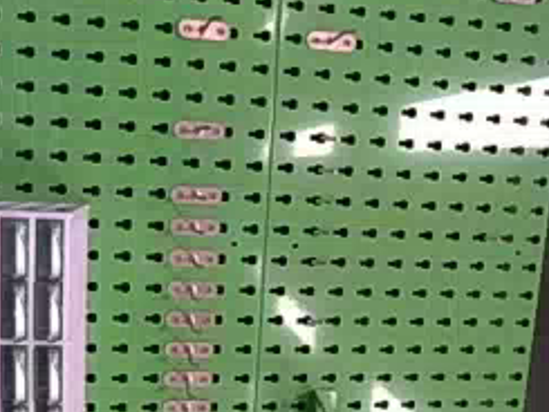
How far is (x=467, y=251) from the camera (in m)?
0.861

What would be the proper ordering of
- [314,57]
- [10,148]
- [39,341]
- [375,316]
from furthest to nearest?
[375,316] > [314,57] > [10,148] > [39,341]

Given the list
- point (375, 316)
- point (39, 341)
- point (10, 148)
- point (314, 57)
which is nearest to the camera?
point (39, 341)

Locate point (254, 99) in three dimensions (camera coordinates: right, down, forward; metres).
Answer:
(-0.034, -0.169, 0.777)

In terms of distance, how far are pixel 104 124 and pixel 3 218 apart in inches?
8.40

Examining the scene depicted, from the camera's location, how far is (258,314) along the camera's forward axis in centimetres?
78.4

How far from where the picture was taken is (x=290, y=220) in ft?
2.569

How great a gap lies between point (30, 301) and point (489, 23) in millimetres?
809

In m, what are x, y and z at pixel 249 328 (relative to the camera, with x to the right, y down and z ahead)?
(-0.042, 0.199, 0.782)

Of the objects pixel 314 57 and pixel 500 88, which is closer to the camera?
pixel 314 57

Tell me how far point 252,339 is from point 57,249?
0.361 m

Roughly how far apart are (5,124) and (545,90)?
34.13 inches

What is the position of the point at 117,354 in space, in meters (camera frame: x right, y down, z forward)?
(-0.249, 0.237, 0.736)

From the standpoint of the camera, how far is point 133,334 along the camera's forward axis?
73.9 cm

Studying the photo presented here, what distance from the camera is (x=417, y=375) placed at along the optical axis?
0.860 metres

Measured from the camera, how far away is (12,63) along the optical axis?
2.187 feet

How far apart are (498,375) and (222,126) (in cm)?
65.3

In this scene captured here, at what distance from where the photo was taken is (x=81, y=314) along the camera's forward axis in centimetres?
68.2

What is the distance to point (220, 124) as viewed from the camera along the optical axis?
0.745 m

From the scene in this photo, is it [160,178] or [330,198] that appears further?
[330,198]

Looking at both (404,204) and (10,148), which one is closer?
(10,148)

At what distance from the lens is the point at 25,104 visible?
26.59 inches

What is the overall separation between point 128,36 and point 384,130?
16.67 inches
